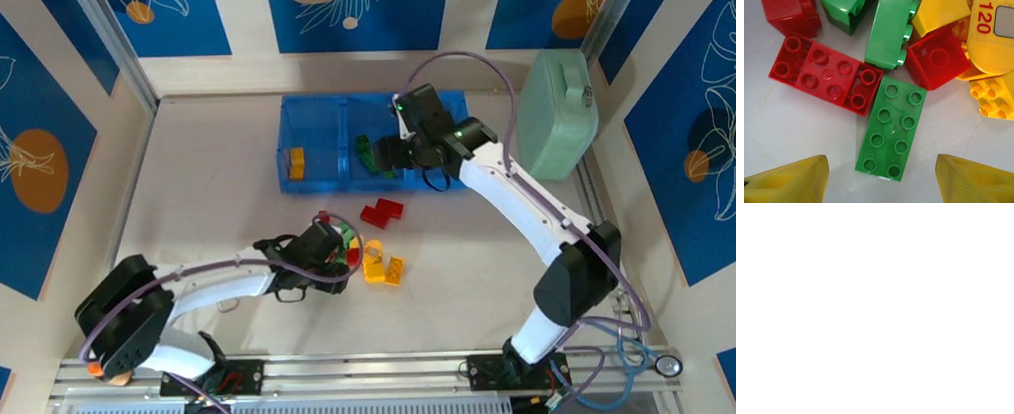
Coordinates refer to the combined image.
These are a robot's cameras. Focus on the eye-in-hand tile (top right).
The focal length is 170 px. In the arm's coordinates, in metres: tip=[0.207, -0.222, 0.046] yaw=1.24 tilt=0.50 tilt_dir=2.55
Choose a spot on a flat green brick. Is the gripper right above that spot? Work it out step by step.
Flat green brick: at (891, 129)
Going straight down, the gripper lands at: (879, 157)
Gap right in the image ≈ 0.008 m
Gap up in the image ≈ 0.017 m
Image right, in the arm's axes = (cos(yaw), sin(yaw)) = (cos(1.24), sin(1.24)) = (0.325, 0.946)
Image up, in the arm's axes = (-sin(yaw), cos(yaw)) = (-0.946, 0.325)
Move = gap right × image right + gap up × image up = 0.008 × (0.325, 0.946) + 0.017 × (-0.946, 0.325) = (-0.013, 0.013) m
Goal = tip + move = (0.207, -0.222) + (-0.013, 0.013) = (0.194, -0.209) m
Distance to move = √((-0.013)² + 0.013²) = 0.018 m
Lined up (within 0.02 m)? 0.018 < 0.02, so yes
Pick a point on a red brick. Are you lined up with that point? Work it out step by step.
Red brick: at (826, 76)
Going straight down, the gripper lands at: (879, 157)
Gap right in the image ≈ -0.032 m
Gap up in the image ≈ 0.050 m
Image right, in the arm's axes = (cos(yaw), sin(yaw)) = (cos(1.24), sin(1.24)) = (0.325, 0.946)
Image up, in the arm's axes = (-sin(yaw), cos(yaw)) = (-0.946, 0.325)
Move = gap right × image right + gap up × image up = -0.032 × (0.325, 0.946) + 0.050 × (-0.946, 0.325) = (-0.058, -0.014) m
Goal = tip + move = (0.207, -0.222) + (-0.058, -0.014) = (0.149, -0.236) m
Distance to move = √((-0.058)² + (-0.014)²) = 0.060 m
Lined up (within 0.02 m)? 0.060 ≥ 0.02, so no
